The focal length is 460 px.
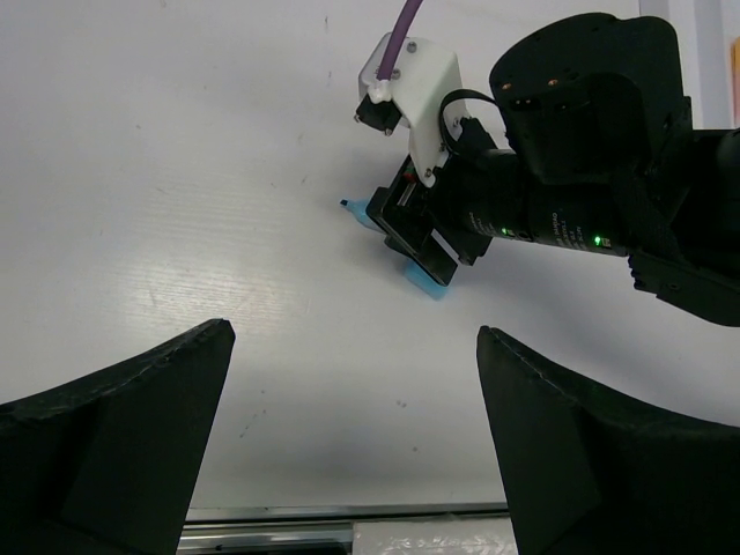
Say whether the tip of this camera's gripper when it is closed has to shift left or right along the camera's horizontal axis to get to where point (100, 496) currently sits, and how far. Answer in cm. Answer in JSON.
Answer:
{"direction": "left", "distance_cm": 4.2}

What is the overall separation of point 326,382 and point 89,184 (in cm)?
24.5

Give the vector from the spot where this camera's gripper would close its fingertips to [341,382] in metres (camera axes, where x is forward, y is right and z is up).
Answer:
(0.232, -0.018, -0.068)

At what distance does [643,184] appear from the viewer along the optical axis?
198 mm

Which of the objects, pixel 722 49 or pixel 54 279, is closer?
pixel 54 279

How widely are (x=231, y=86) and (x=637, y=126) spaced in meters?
0.328

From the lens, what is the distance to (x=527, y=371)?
0.331 feet

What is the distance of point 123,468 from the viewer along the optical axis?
3.43 inches

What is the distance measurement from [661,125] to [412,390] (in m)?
0.274

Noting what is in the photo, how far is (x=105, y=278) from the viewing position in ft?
1.140

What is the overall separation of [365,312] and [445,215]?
5.06 inches

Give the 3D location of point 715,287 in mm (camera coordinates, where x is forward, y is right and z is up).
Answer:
(193, 148, -2)

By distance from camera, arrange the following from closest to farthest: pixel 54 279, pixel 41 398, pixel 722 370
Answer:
pixel 41 398 → pixel 54 279 → pixel 722 370

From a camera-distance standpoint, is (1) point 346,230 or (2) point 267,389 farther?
(1) point 346,230

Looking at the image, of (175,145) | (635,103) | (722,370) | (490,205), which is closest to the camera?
(635,103)

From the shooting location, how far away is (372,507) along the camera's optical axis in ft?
1.230

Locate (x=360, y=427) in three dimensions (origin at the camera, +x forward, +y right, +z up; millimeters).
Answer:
(381, -8, -122)

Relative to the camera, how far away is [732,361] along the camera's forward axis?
1.597 feet

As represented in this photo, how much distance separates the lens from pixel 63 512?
2.78 inches

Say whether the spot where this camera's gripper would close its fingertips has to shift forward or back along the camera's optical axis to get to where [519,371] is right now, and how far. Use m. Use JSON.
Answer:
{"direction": "back", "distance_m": 0.044}

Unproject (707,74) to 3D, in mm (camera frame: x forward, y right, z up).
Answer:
(528, 396, 243)

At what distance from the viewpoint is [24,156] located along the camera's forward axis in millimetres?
344

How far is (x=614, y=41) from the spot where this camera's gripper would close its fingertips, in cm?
15.4

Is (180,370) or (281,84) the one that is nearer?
(180,370)

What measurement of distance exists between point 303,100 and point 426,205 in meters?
0.186

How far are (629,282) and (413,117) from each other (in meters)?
0.339

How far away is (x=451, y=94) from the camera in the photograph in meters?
0.261
